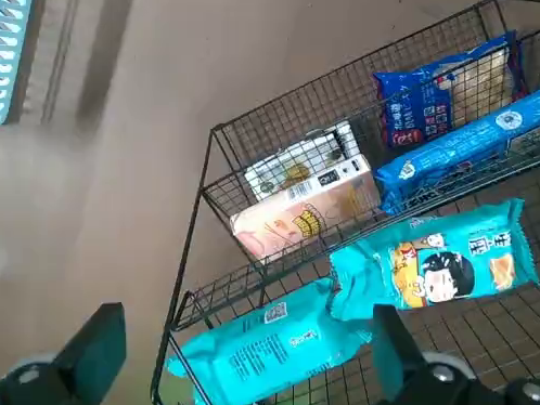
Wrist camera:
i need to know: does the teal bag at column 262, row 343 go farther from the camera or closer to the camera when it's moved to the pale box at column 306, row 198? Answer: farther
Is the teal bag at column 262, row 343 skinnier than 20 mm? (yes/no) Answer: no
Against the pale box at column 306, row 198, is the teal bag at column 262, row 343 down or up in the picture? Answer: down
